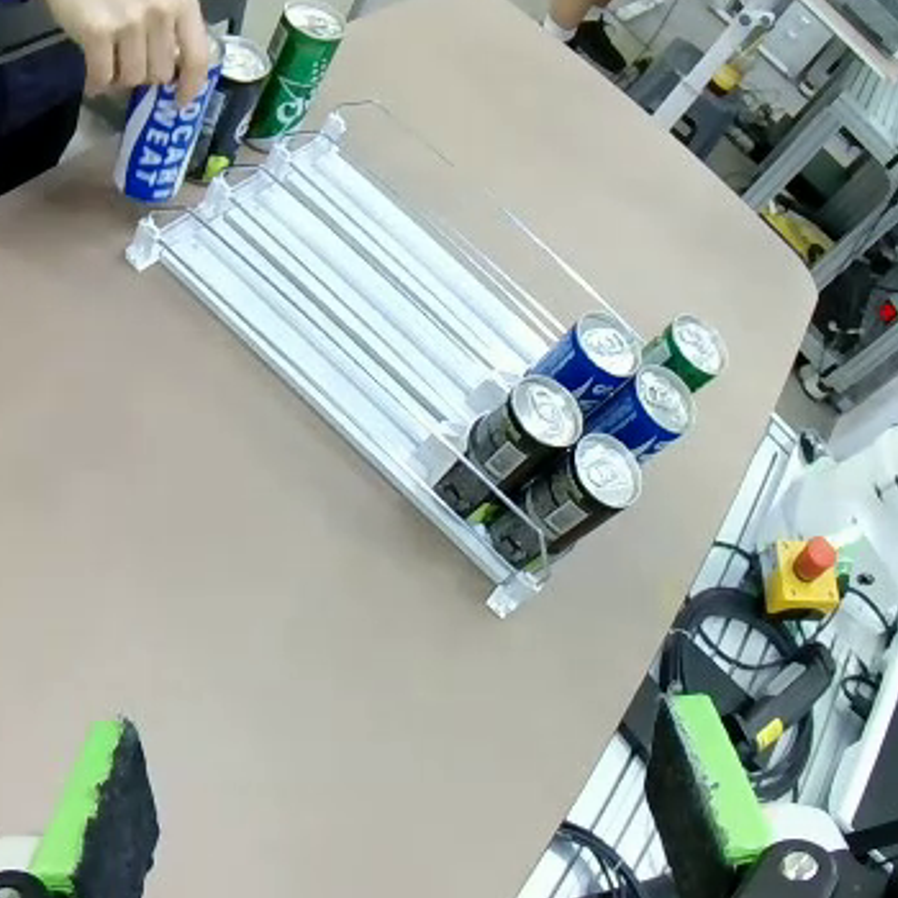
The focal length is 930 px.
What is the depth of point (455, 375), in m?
0.72
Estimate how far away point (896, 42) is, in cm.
176.4
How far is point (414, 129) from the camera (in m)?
0.86
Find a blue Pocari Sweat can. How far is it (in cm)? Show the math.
Pixel: (591, 363)
Edge pixels: (565, 335), (619, 389)
Span in pixels = sqrt((619 - 565)**2 + (389 - 335)**2) = 76 px
Actual span ~ 5.1 cm
Distance from the camera = focal length * actual span / span in pixels = 930 * 5.1 / 76 = 62.4 cm
